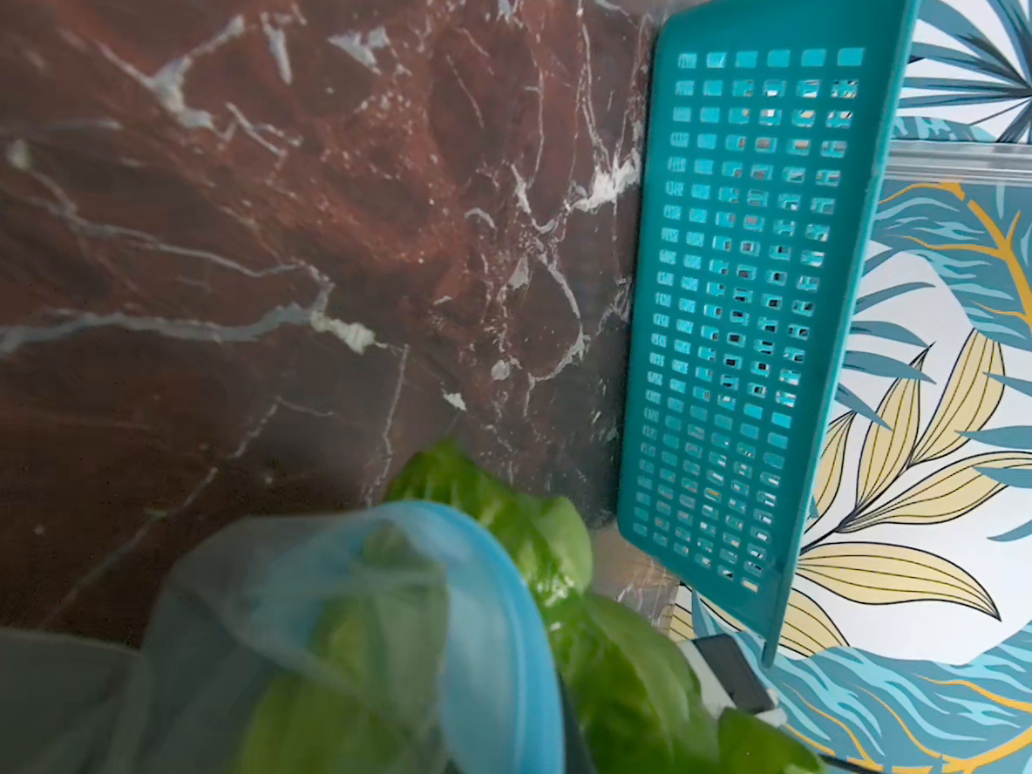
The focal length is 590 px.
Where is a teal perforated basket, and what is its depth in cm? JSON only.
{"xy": [777, 68], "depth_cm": 24.4}
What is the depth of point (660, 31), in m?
0.278
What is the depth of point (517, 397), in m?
0.219
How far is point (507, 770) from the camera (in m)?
0.071
